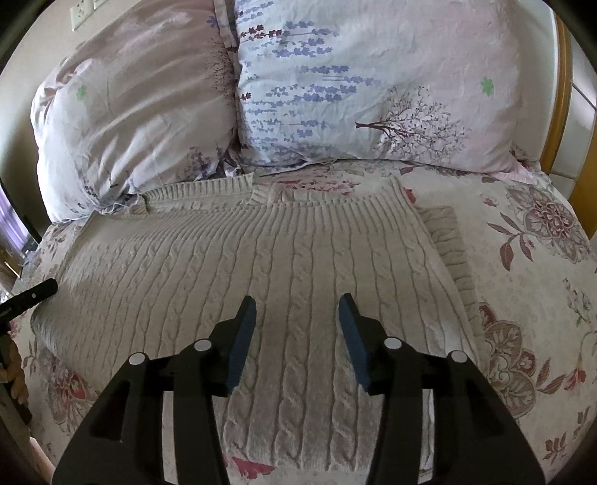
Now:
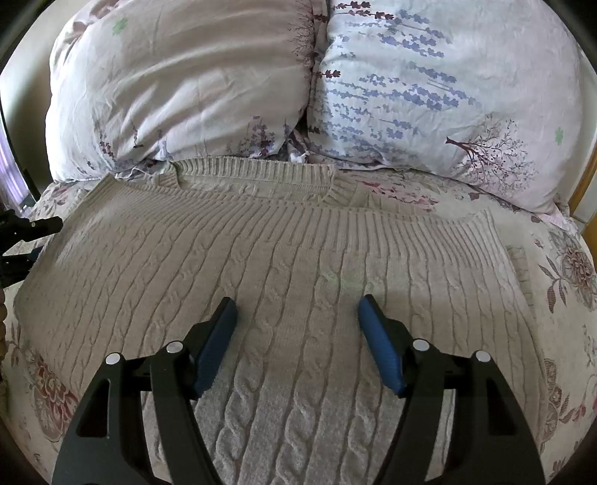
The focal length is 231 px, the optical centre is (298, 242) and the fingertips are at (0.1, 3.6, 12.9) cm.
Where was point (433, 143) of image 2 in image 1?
[344, 131]
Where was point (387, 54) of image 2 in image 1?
[282, 66]
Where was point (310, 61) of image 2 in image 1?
[231, 89]
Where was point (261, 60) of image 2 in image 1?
[189, 100]
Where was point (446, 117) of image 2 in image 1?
[349, 104]
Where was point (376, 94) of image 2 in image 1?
[281, 104]
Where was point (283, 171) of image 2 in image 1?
[218, 186]
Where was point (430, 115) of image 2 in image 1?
[333, 107]
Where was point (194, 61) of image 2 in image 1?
[140, 113]
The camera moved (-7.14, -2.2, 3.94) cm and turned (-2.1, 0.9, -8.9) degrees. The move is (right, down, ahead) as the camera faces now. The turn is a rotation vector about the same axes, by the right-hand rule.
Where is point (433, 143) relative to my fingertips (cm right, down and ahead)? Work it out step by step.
In image 1: (344, 131)
Lens distortion: too large to triangulate
Depth by eye ≈ 19.1 cm
Right of the camera ≈ 13.9 cm
Down from the camera ≈ -10.1 cm
From the fingertips = (right, down, depth) - fingertips = (13.9, -10.1, 19.1) - (0.1, 3.6, 12.9) = (13.8, -13.7, 6.2) cm
Between the fingers? no
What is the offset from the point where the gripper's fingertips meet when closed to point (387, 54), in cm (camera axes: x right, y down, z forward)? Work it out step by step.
In image 1: (282, 66)
Lens distortion: too large to triangulate
Depth by eye ≈ 14.7 cm
Right of the camera ≈ 8.3 cm
Down from the camera ≈ -17.4 cm
From the fingertips = (right, down, depth) - fingertips = (8.3, -17.4, 14.7) - (0.1, 3.6, 12.9) = (8.2, -21.0, 1.8) cm
Between the fingers? no
